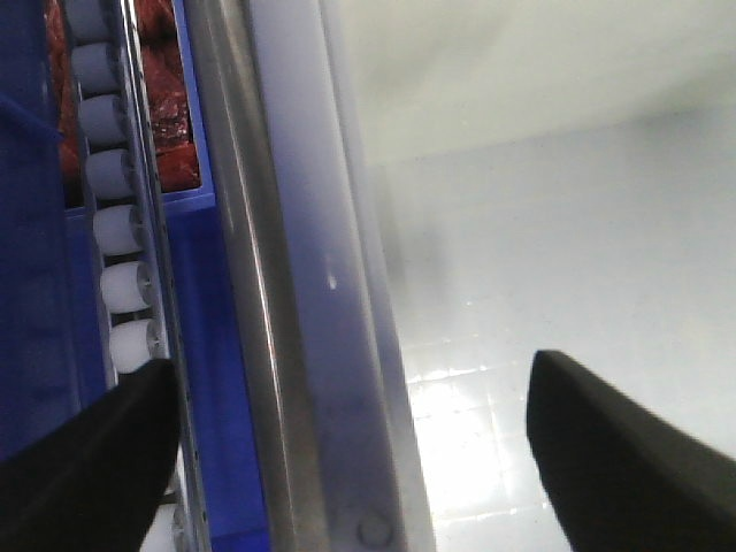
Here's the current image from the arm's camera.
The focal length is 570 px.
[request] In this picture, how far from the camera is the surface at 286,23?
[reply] Maybe 12.4 centimetres.
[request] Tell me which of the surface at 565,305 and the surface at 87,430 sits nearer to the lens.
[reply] That would be the surface at 87,430.
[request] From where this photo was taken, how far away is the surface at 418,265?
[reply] 31.8 centimetres, roughly.
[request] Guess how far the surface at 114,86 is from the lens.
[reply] Maybe 37.0 centimetres.
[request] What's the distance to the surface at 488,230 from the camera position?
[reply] Approximately 32.1 centimetres.
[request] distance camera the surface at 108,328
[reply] I'd estimate 32.6 centimetres.
